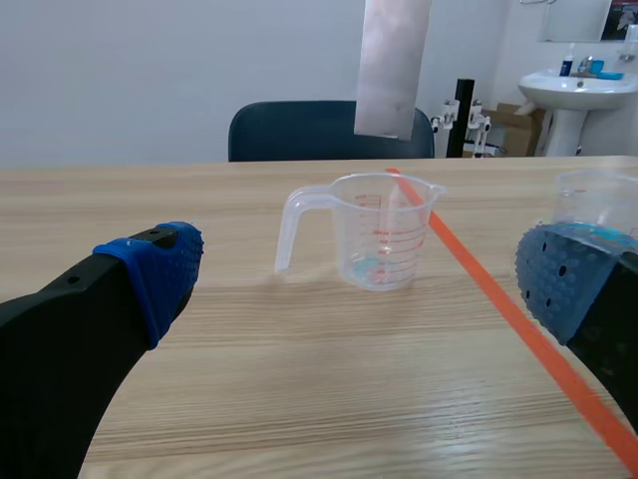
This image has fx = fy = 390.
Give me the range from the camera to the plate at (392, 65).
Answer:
281 millimetres
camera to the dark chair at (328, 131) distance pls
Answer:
852 millimetres
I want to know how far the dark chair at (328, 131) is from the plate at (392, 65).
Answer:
586 millimetres
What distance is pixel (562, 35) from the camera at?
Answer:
2460 millimetres
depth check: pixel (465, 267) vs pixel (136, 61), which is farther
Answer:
pixel (136, 61)
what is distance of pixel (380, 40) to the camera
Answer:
274 millimetres
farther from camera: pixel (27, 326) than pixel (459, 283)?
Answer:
no
